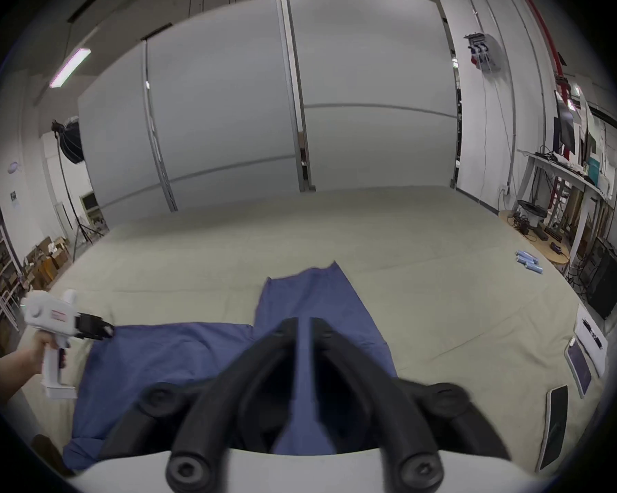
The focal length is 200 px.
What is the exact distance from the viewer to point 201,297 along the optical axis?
370mm

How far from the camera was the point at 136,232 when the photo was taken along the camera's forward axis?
2.373 feet

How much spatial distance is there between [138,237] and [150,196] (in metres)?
0.754

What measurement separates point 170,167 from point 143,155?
279 millimetres

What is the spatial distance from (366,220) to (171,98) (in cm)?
141.7

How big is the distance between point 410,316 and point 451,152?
1500mm

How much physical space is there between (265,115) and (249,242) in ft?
2.928

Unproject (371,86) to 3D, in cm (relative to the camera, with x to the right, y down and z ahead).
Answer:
(39.6, -97.8, 89.0)

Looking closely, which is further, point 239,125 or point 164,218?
point 239,125

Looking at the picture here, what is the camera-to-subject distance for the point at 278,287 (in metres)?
0.380

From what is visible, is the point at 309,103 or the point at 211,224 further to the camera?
the point at 309,103

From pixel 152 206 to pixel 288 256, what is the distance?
1.432m

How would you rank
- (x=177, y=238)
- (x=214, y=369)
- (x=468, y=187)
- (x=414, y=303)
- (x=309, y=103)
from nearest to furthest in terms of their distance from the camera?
(x=214, y=369) → (x=414, y=303) → (x=177, y=238) → (x=309, y=103) → (x=468, y=187)

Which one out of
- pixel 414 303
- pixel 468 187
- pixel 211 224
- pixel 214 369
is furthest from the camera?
pixel 468 187

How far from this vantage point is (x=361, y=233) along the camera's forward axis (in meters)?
0.528

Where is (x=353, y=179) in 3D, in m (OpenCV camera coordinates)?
(0.302, -0.443, 1.218)

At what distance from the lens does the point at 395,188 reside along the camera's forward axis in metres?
0.845

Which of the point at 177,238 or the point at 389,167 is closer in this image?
the point at 177,238

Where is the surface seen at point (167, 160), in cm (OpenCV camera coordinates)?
(-98.4, -59.7, 104.6)

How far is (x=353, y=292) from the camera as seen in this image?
13.79 inches

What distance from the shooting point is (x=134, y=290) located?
1.261ft

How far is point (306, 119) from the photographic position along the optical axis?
3.284ft

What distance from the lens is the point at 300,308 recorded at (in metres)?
0.333
